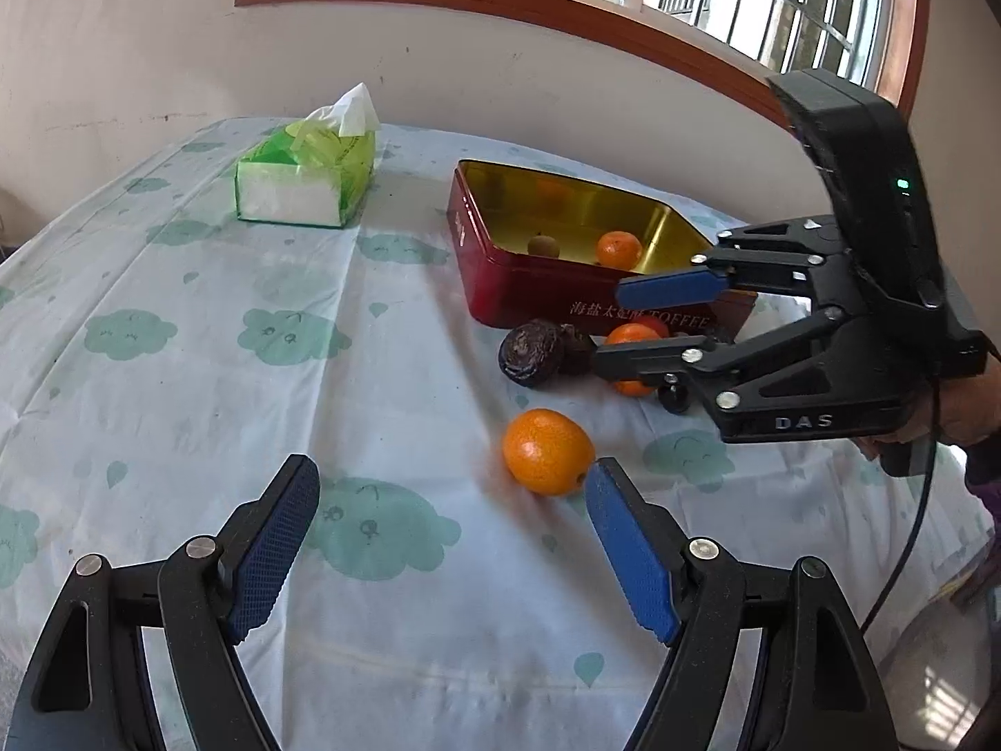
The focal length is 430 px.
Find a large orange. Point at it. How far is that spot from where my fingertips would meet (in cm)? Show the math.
Where the fingertips would meet: at (450, 458), depth ≈ 13.1 cm
Large orange: at (547, 451), depth ≈ 16.5 cm
Forward = object depth - fingertip depth = 16.5 - 13.1 = 3.4 cm
Right of the fingertips ≈ 3.9 cm
Down from the fingertips ≈ 0.7 cm
Distance = √(forward² + right² + down²) = √(3.4² + 3.9² + 0.7²) = 5.2 cm
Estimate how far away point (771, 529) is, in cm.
17.3
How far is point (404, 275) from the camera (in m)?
0.28
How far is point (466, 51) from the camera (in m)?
0.62
